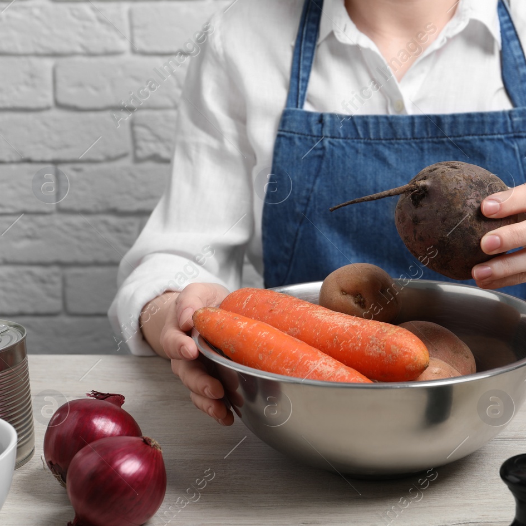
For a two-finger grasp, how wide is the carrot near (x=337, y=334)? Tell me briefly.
34 millimetres wide.

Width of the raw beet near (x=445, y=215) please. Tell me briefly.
87 millimetres wide.

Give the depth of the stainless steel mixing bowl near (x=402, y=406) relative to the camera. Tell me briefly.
Depth: 805 millimetres.

